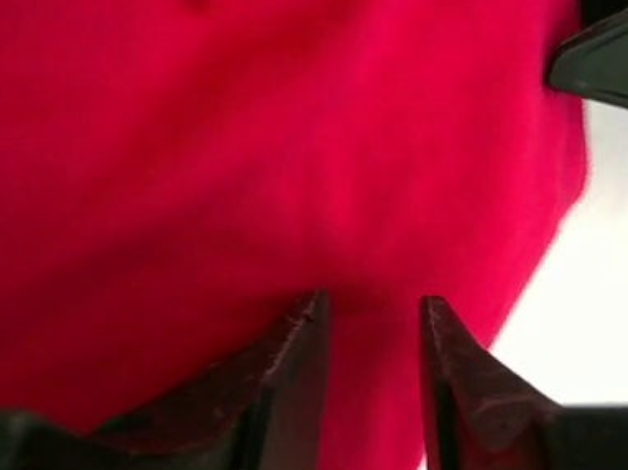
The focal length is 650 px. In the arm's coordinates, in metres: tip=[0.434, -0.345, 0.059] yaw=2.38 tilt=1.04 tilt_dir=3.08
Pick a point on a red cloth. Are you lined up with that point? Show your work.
Red cloth: at (204, 78)
Going straight down, the gripper lands at: (353, 303)
Offset right in the picture ≈ -0.034 m
Offset up in the picture ≈ 0.053 m
Picture right, in the arm's axes = (cos(yaw), sin(yaw)) = (cos(2.38), sin(2.38)) = (-0.724, 0.690)
Picture up, in the arm's axes = (-sin(yaw), cos(yaw)) = (-0.690, -0.724)
Move = offset right × picture right + offset up × picture up = -0.034 × (-0.724, 0.690) + 0.053 × (-0.690, -0.724) = (-0.012, -0.062) m
Goal = tip + move = (0.434, -0.345) + (-0.012, -0.062) = (0.422, -0.407) m
Length of the move = √((-0.012)² + (-0.062)²) = 0.063 m
Lined up (within 0.02 m)? 0.063 ≥ 0.02, so no
